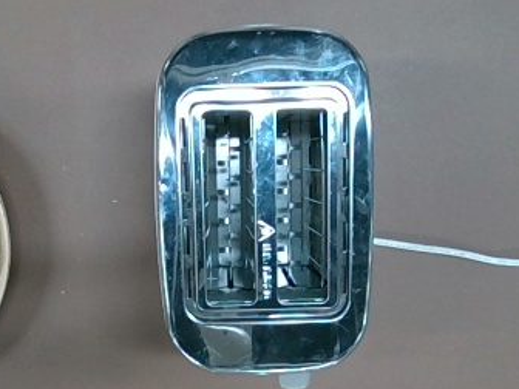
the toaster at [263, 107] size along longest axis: 25 cm
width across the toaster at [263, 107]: 15 cm
